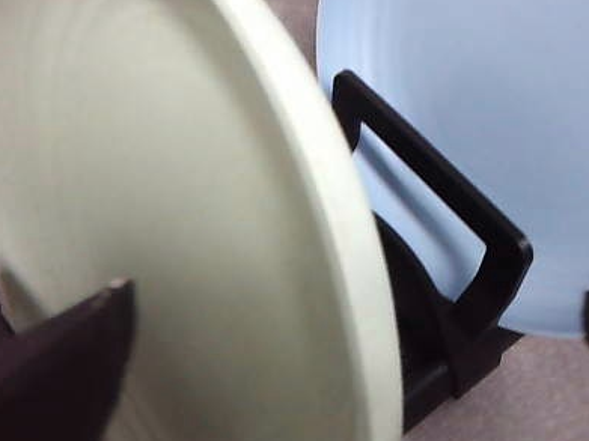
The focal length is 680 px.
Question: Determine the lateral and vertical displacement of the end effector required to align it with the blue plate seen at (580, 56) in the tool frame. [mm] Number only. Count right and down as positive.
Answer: [76, -22]

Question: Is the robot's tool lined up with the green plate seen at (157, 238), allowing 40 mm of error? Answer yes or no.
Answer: No.

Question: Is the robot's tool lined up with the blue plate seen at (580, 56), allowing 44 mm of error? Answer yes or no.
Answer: No.

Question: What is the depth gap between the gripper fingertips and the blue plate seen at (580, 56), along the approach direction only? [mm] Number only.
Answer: 124

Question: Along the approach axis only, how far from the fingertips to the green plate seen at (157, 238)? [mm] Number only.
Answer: 61

